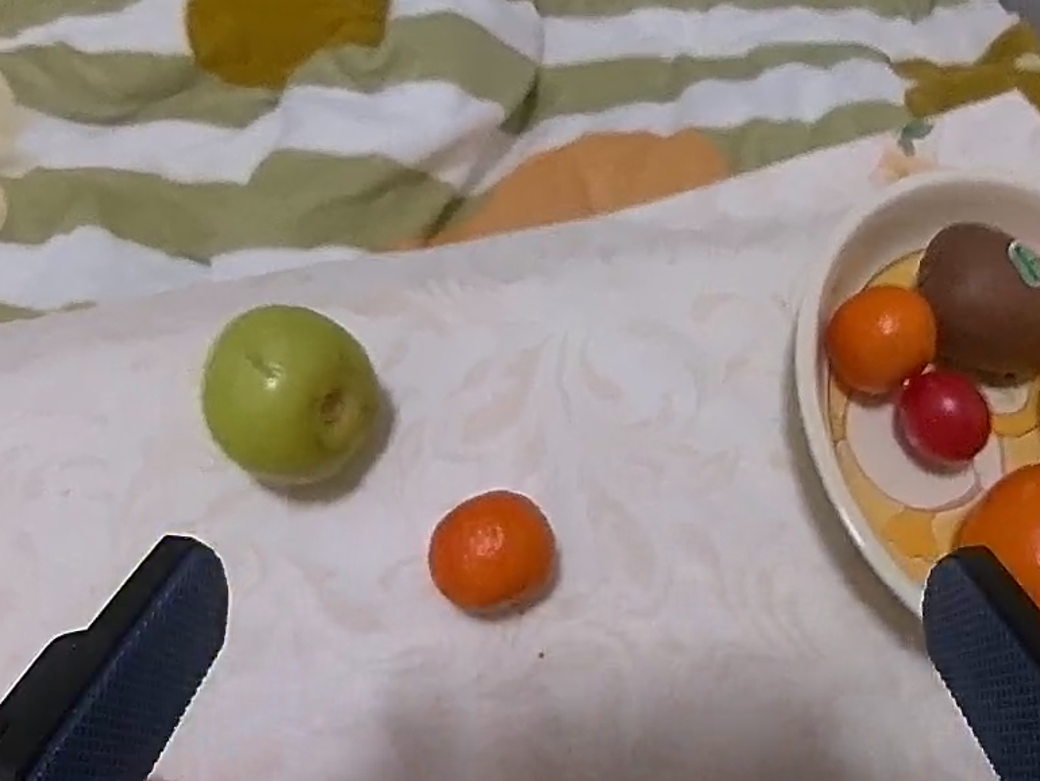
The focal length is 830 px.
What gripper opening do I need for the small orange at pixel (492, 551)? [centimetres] 3.5cm
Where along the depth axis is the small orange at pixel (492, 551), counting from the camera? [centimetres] 21.3cm
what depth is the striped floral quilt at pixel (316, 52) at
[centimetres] 57.6cm
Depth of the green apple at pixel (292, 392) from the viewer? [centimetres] 21.9cm
